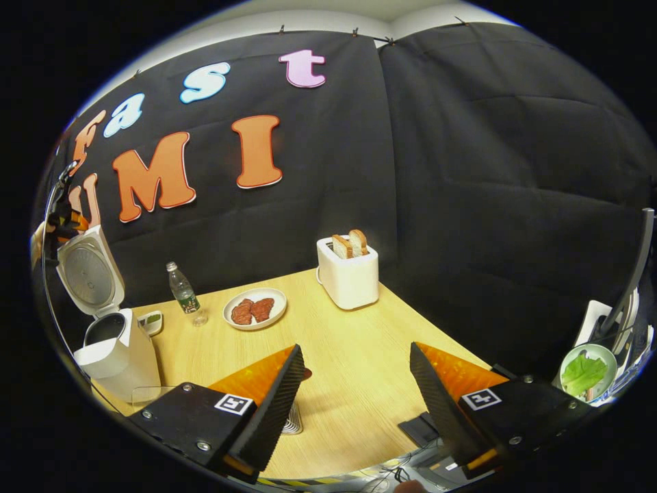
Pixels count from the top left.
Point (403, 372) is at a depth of 32.3 centimeters.
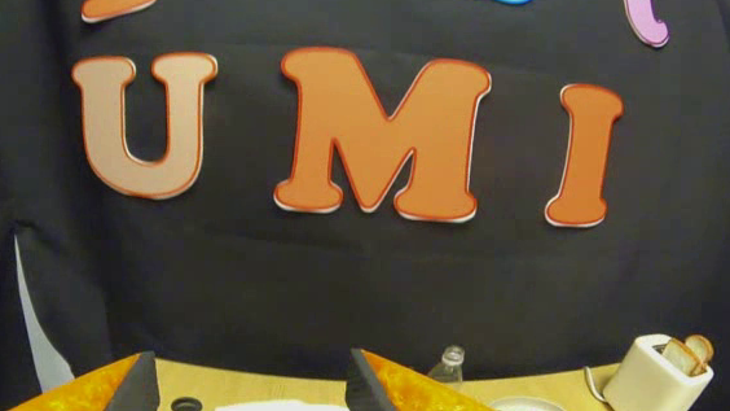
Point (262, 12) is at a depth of 59.7 centimeters.
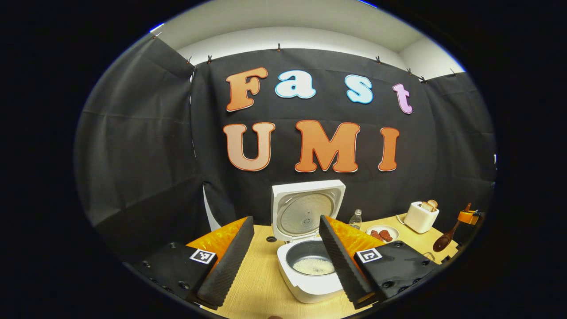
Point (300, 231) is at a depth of 40.3 centimeters.
